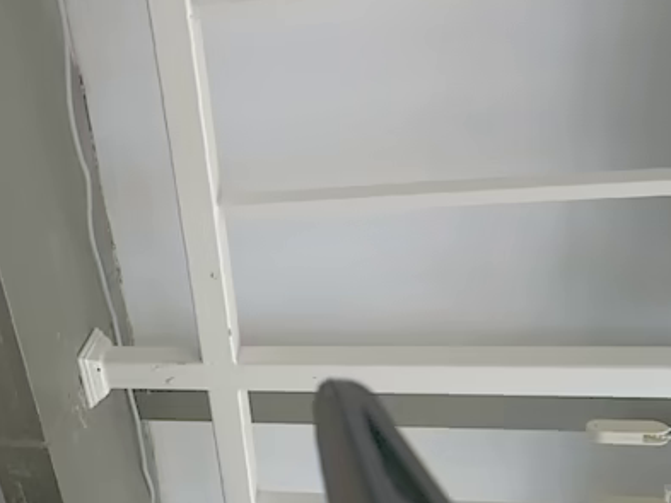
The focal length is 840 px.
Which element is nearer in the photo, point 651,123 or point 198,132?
point 198,132

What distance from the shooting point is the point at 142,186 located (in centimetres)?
111.2

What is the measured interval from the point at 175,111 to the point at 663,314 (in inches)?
27.52

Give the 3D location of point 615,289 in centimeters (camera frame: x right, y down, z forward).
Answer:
(34.1, 5.2, 116.8)

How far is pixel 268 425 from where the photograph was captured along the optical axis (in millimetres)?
1221

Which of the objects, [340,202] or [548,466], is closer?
[340,202]

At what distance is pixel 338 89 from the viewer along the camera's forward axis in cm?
107.3

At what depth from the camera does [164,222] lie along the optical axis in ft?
3.705

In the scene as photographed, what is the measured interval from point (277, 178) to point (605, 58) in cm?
38.7

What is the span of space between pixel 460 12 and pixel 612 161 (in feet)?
0.831

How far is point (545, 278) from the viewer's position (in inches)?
45.95

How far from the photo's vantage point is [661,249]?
1.143 metres

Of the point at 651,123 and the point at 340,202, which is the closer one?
the point at 340,202

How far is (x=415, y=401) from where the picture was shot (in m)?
1.194

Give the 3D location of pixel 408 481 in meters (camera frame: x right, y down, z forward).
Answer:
(0.008, 0.024, 0.090)

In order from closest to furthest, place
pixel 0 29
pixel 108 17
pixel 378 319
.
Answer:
pixel 0 29 → pixel 108 17 → pixel 378 319

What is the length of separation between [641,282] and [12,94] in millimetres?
798

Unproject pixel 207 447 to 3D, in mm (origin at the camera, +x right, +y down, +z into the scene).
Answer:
(-189, 297, 1249)

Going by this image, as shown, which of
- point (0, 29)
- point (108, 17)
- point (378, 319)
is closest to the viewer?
point (0, 29)

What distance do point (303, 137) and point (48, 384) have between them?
0.454 meters

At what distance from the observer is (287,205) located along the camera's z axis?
879 millimetres

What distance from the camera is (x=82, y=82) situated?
105.1 centimetres

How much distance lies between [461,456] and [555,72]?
0.521m
